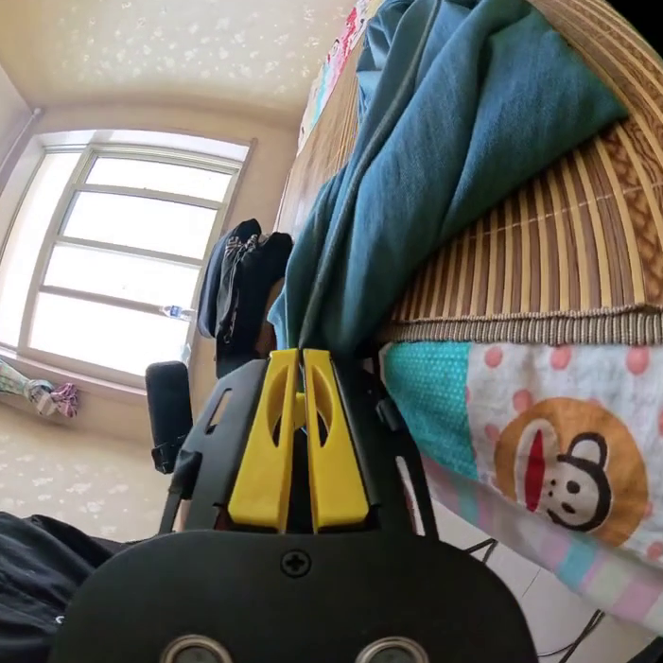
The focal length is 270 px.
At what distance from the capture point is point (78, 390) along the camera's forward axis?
46.77 inches

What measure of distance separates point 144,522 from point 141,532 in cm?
6.3

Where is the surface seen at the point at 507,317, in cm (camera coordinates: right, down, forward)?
(7.3, -0.7, 9.9)

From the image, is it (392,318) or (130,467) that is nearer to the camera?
(392,318)

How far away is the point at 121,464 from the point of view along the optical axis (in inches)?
40.44

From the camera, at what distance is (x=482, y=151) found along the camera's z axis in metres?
0.091

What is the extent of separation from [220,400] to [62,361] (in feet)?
7.166

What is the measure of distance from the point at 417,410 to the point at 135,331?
1.940 m

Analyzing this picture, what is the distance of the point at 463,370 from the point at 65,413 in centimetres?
198.8

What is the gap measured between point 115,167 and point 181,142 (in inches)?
24.40

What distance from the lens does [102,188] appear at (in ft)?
4.750

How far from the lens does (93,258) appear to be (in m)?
1.428

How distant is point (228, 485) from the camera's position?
0.190ft

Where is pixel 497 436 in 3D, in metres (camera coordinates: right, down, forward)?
(0.075, 0.043, 0.100)

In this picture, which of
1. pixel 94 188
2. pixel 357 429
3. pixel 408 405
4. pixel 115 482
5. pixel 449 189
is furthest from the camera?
pixel 94 188

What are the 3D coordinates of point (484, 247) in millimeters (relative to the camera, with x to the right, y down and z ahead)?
(75, -42, 116)

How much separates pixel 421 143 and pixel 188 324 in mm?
1790

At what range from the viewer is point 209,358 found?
1.560m

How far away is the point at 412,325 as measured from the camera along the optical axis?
150mm

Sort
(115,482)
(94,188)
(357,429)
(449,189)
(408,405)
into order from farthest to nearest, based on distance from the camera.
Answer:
(94,188) > (115,482) > (408,405) > (449,189) > (357,429)

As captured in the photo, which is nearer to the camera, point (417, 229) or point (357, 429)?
point (357, 429)

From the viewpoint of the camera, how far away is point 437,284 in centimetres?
14.1
